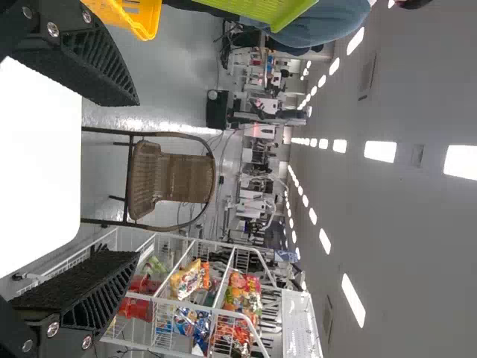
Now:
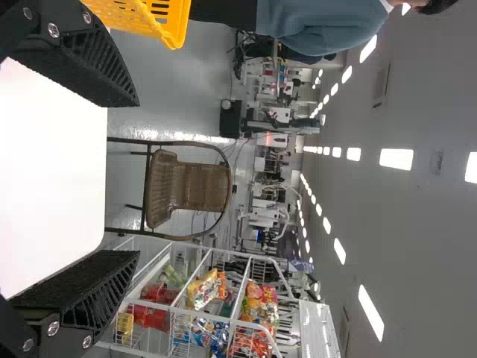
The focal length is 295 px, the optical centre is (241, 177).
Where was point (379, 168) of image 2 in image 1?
[364, 161]
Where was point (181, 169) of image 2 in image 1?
[165, 160]
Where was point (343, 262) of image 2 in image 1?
[328, 252]
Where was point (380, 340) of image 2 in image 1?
[361, 327]
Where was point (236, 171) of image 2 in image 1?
[223, 162]
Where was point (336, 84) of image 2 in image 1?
[324, 76]
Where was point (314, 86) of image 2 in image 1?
[302, 78]
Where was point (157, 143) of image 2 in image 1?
[140, 134]
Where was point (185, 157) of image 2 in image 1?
[169, 148]
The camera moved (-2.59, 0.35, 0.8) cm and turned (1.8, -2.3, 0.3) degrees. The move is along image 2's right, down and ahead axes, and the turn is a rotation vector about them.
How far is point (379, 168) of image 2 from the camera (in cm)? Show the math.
Same point in image 1: (364, 161)
Lens distortion: small
With the camera's turn undone = (364, 161) rotated by (-1.8, 2.3, -0.3) degrees = (378, 169)
Parallax in x = 378 − 379 = -1 px, too small to triangulate
Estimated depth ≈ 507.7 cm
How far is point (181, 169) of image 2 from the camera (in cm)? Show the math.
Same point in image 1: (165, 160)
Lens distortion: small
With the camera's turn undone = (165, 160) rotated by (-1.8, 2.3, -0.3) degrees = (178, 170)
Parallax in x = 178 − 181 = -3 px, too small to triangulate
Estimated depth ≈ 187.1 cm
